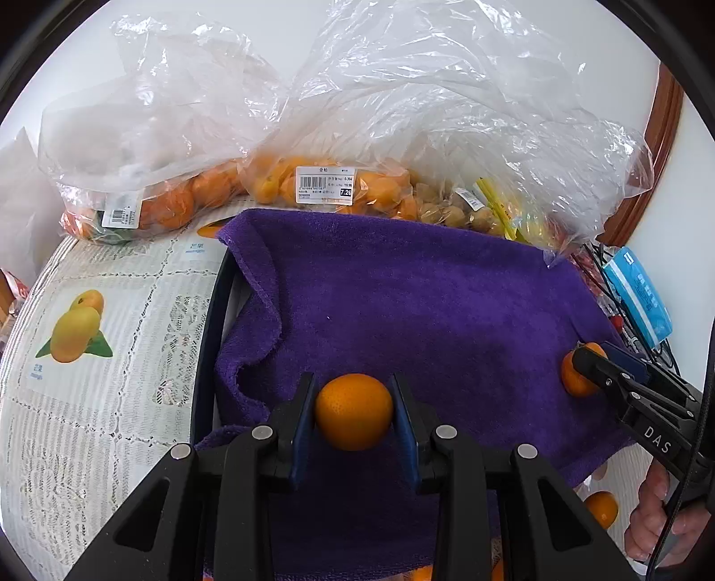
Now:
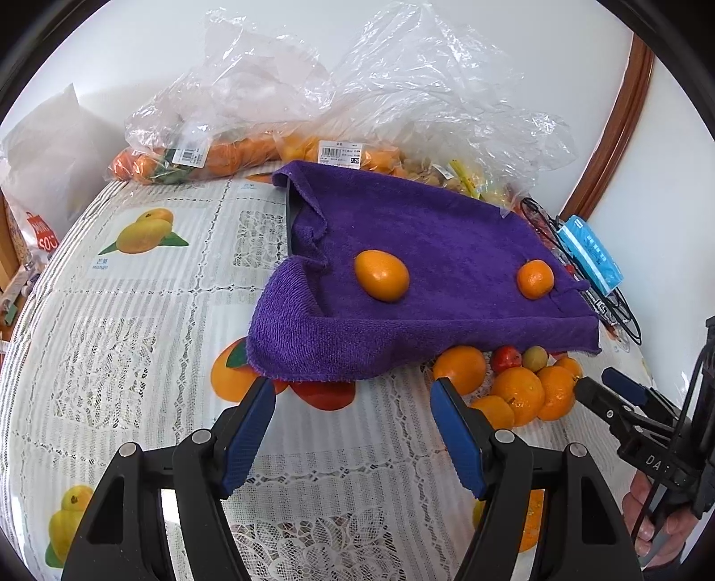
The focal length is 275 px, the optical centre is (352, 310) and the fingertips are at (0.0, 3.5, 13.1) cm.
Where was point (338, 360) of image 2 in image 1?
out of view
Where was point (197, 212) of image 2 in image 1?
[130, 297]
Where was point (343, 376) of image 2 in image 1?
out of view
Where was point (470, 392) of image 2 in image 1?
out of view
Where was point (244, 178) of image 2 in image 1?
[195, 232]
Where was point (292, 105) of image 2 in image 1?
[238, 124]
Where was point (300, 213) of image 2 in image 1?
[247, 303]
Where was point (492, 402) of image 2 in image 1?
out of view
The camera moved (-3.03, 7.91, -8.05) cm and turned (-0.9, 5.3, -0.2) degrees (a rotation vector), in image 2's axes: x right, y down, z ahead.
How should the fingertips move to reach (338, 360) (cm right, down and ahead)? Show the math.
Same point in image 1: out of view, so can't triangulate
Depth ≈ 13.8 cm
Right of the camera = (x - centre x) × depth / focal length = (338 - 352) × 13.8 / 275 = -0.7 cm
Down from the camera = (y - centre y) × depth / focal length = (360 - 310) × 13.8 / 275 = 2.5 cm
Offset = (right, down, depth) - fingertips = (-0.7, 2.5, 13.8) - (0.0, 3.5, 13.1) = (-0.7, -1.0, 0.7) cm
Between the fingers? maybe
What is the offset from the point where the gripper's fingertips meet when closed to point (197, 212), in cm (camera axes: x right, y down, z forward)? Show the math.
Same point in image 1: (130, 297)
Lens distortion: too large to triangulate
Depth ≈ 21.4 cm
Right of the camera ≈ -14.4 cm
Down from the camera ≈ -9.1 cm
Offset = (right, down, depth) - fingertips = (-14.4, -9.1, 21.4) - (0.0, 3.5, 13.1) = (-14.4, -12.6, 8.3) cm
Between the fingers? no
